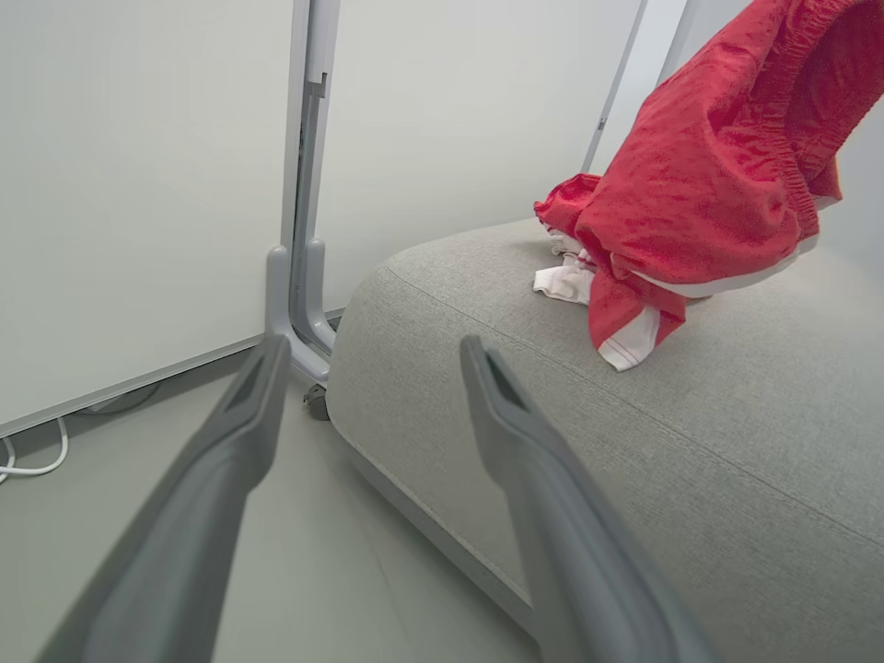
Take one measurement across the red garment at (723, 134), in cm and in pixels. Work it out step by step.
Physical size ≈ 14.3 cm
Edge pixels: (668, 78), (819, 232)
Apparent size = √((819 − 668)² + (232 − 78)²) = 216 px
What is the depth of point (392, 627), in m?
0.489
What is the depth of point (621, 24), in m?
1.187
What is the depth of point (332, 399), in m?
0.580
